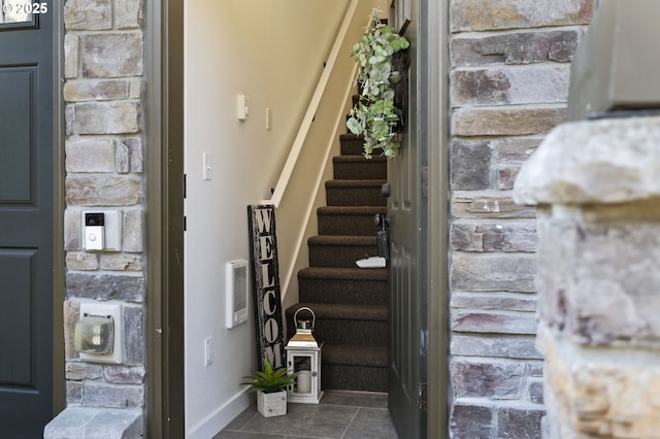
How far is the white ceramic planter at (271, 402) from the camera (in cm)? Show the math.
Endpoints: (256, 404), (287, 404)
True size: about 15.5 cm
Size in pixels = 287 - 256 = 31 px
Focal length: about 570 px
Distance from the camera = focal length * true size / size in pixels = 570 * 15.5 / 31 = 285.0 cm
